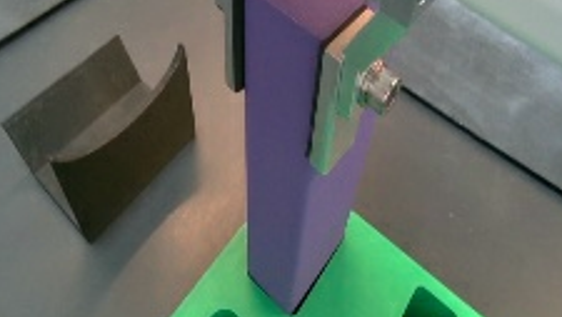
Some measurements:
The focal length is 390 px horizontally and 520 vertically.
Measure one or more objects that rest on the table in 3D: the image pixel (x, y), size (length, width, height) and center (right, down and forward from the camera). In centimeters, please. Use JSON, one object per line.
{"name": "dark brown curved block", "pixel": [98, 136], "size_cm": [11.7, 10.8, 6.8], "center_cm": [-15.4, -2.2, 32.6]}

